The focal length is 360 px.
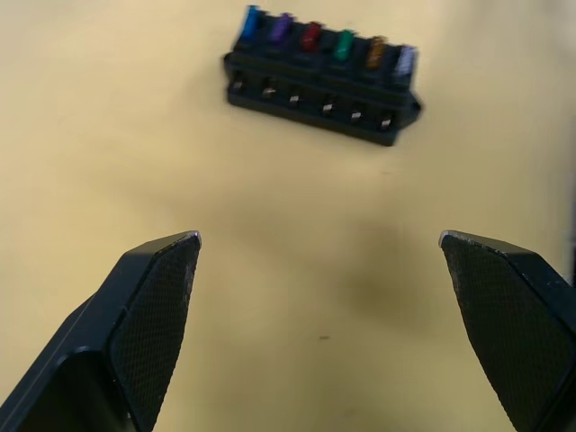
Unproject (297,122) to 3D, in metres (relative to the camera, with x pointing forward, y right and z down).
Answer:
(0.194, 0.006, -0.049)

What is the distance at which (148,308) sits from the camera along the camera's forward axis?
0.219ft

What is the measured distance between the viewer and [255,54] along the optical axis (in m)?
0.169

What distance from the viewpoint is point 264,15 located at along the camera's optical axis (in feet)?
0.572

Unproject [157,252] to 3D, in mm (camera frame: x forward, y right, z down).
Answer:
(75, -28, 8)

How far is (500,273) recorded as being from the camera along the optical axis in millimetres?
74

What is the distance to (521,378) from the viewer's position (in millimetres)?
67

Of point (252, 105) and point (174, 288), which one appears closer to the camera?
point (174, 288)

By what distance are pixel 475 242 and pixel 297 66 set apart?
0.119m

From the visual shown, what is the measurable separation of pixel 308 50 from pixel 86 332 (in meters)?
0.154

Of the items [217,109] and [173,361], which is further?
[217,109]

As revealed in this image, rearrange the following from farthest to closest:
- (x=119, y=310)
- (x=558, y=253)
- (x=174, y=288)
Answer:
(x=558, y=253), (x=174, y=288), (x=119, y=310)

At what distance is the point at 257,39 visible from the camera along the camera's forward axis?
17.2 centimetres

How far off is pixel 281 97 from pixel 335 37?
39 mm

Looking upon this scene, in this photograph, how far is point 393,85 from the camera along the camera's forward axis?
0.164 m

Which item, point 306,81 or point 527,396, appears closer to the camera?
point 527,396

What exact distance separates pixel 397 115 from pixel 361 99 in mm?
20

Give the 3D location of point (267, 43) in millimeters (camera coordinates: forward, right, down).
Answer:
(171, -9, -82)

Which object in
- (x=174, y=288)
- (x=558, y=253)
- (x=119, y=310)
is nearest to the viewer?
(x=119, y=310)

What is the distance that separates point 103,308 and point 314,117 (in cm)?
14.2

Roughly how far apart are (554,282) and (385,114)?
0.123 metres

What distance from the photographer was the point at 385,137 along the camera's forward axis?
0.177 metres

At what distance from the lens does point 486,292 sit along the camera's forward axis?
0.263ft
